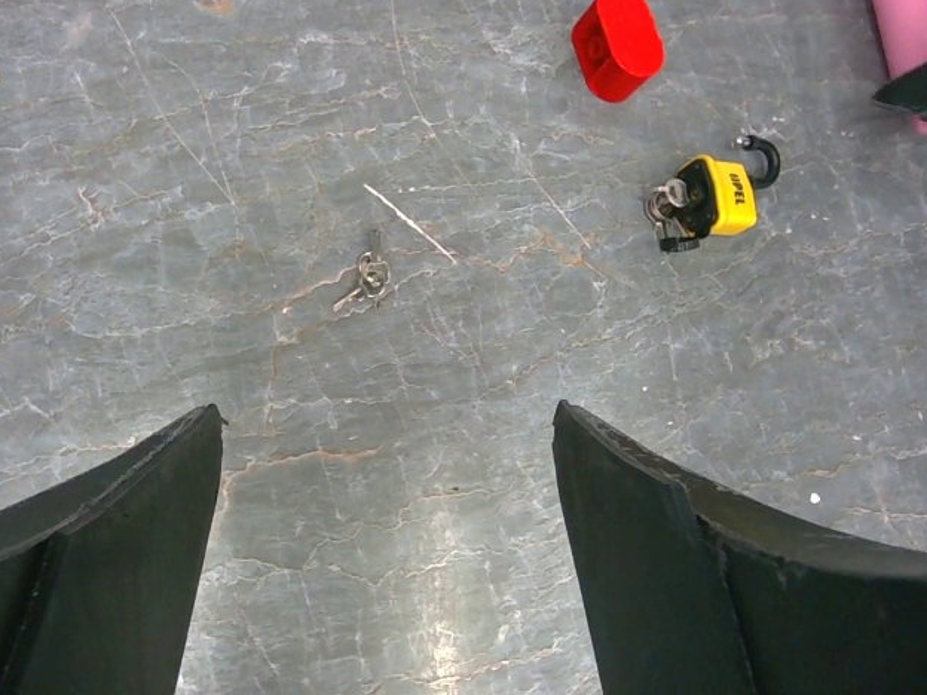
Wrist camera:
Operator: Moving sideways at a steady speed, the red rounded plastic block located at <617, 42> would exit the picture slowest by heading which way, right or left?
Robot: Left
Operator: Would someone who claims the red rounded plastic block located at <617, 42> lies left of the image centre be mistaken?
Robot: Yes
